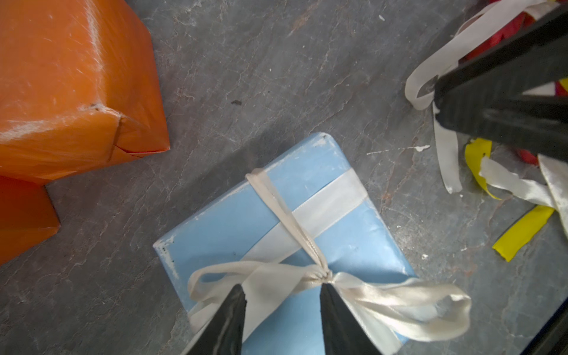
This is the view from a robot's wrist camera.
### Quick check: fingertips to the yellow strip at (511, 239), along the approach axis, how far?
8.7 cm

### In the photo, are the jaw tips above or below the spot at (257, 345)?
Above

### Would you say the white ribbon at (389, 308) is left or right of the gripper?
Right

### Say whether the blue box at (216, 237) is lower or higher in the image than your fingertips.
Higher

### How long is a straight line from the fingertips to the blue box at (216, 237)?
5.1 cm

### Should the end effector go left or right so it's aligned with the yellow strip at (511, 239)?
Right

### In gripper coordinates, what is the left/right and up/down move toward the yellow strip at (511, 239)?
Right by 22.7 cm, down by 5.0 cm

